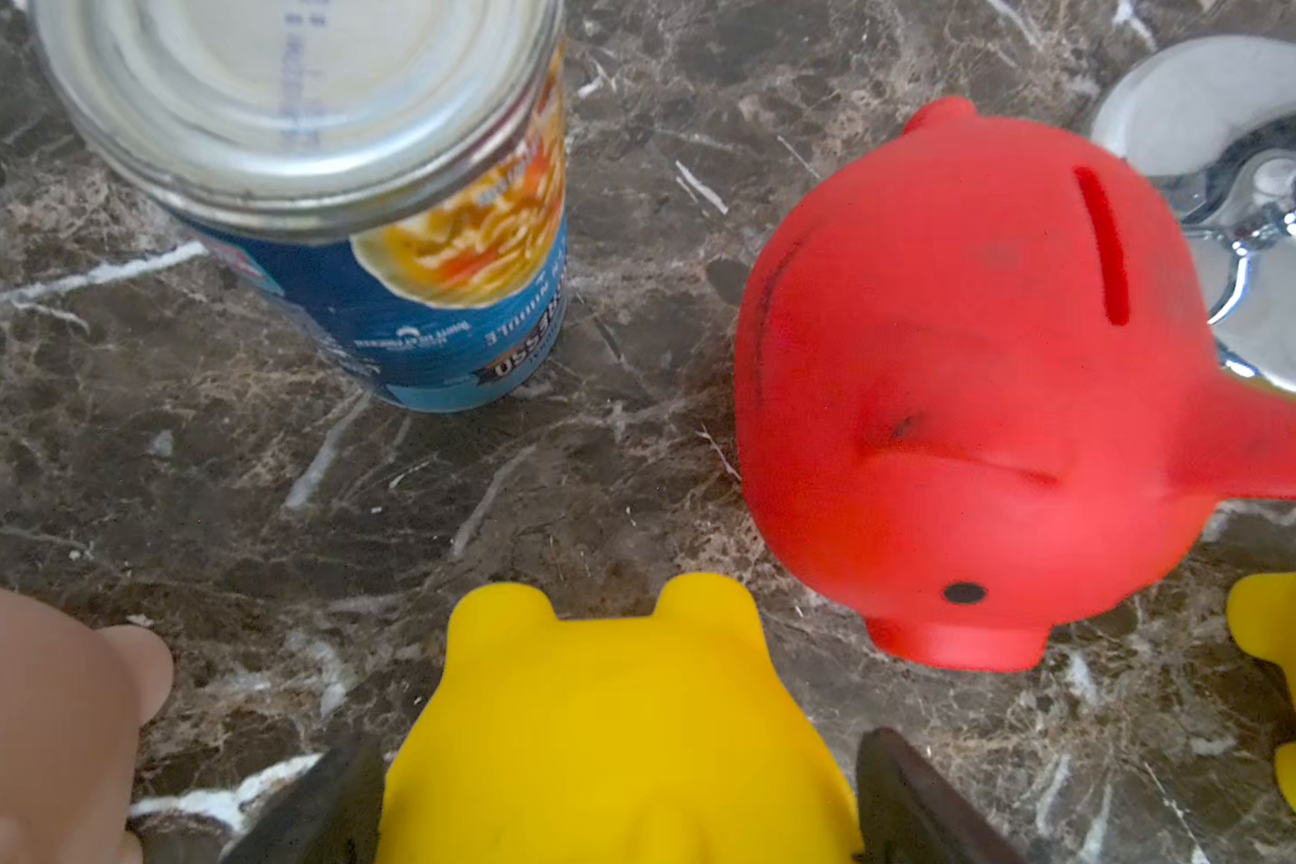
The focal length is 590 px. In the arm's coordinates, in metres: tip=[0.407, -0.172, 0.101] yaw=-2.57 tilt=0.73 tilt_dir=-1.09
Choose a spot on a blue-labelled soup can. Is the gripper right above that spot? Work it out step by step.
Blue-labelled soup can: pixel (303, 63)
Where the gripper would land: (592, 684)
Offset right in the picture ≈ -0.052 m
Offset up in the picture ≈ 0.102 m
Picture right, in the arm's axes = (cos(yaw), sin(yaw)) = (cos(-2.57), sin(-2.57)) = (-0.841, -0.541)
Picture up, in the arm's axes = (-sin(yaw), cos(yaw)) = (0.541, -0.841)
Move = offset right × picture right + offset up × picture up = -0.052 × (-0.841, -0.541) + 0.102 × (0.541, -0.841) = (0.099, -0.058) m
New position = tip + move = (0.407, -0.172) + (0.099, -0.058) = (0.506, -0.230) m
Length of the move = √(0.099² + (-0.058)²) = 0.115 m
Lined up (within 0.02 m)? 0.115 ≥ 0.02, so no
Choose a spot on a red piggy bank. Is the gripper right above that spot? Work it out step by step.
Red piggy bank: pixel (1001, 433)
Where the gripper would land: (592, 684)
Offset right in the picture ≈ 0.056 m
Offset up in the picture ≈ 0.047 m
Picture right, in the arm's axes = (cos(yaw), sin(yaw)) = (cos(-2.57), sin(-2.57)) = (-0.841, -0.541)
Picture up, in the arm's axes = (-sin(yaw), cos(yaw)) = (0.541, -0.841)
Move = offset right × picture right + offset up × picture up = 0.056 × (-0.841, -0.541) + 0.047 × (0.541, -0.841) = (-0.022, -0.070) m
New position = tip + move = (0.407, -0.172) + (-0.022, -0.070) = (0.385, -0.242) m
Length of the move = √((-0.022)² + (-0.070)²) = 0.073 m
Lined up (within 0.02 m)? 0.073 ≥ 0.02, so no
